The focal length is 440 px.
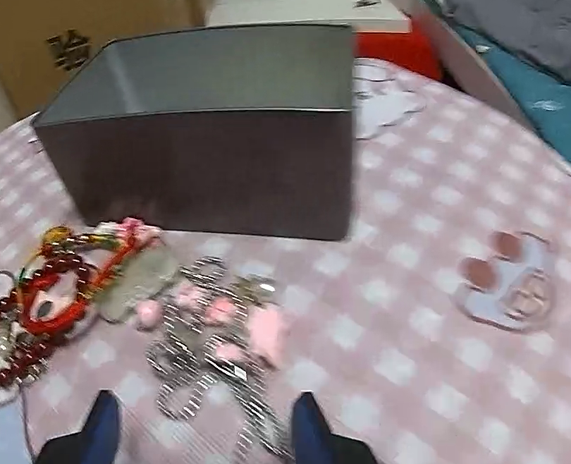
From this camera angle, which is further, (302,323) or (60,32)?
(60,32)

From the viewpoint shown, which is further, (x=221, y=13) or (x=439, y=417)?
(x=221, y=13)

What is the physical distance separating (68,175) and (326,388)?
0.151 meters

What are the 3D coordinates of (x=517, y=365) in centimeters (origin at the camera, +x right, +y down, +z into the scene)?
(9.6, 4.9, 15.2)

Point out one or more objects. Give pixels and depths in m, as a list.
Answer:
- grey open box (220, 173): 0.178 m

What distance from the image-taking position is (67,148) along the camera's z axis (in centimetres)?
17.6

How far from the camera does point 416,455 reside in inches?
5.16

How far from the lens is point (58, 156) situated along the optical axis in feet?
0.593

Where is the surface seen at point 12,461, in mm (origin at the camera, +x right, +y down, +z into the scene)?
(-105, 89, 128)

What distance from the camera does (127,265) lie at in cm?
18.5

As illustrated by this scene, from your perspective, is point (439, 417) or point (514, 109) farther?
point (514, 109)

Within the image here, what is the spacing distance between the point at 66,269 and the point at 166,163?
0.076m

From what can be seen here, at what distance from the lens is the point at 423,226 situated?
0.663 feet

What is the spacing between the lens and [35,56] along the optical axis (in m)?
0.846

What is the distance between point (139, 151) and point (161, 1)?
0.826 m

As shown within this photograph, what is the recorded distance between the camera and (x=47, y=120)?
18.0 centimetres

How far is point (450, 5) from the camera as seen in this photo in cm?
115.4

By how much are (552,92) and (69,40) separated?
43.76 inches
